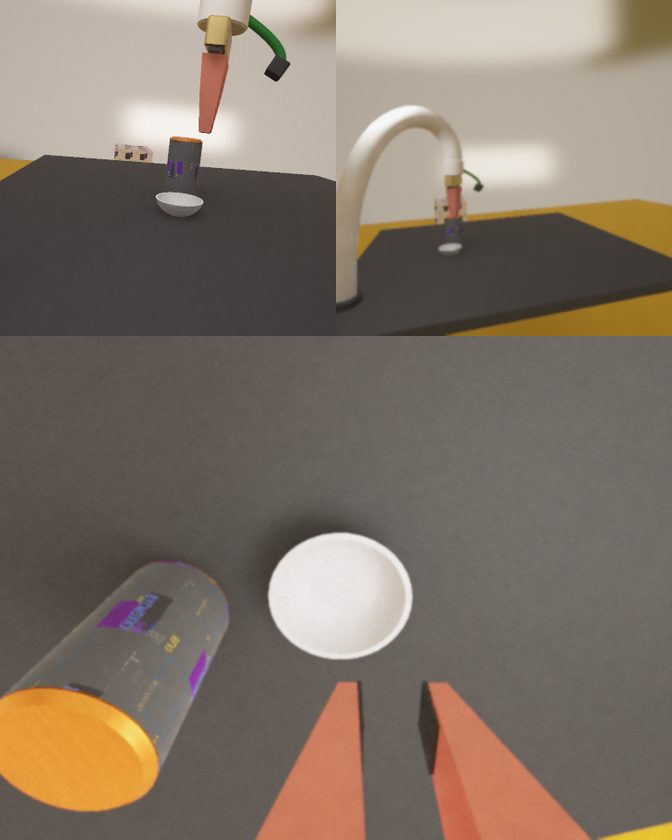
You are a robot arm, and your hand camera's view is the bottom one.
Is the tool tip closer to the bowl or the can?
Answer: the can
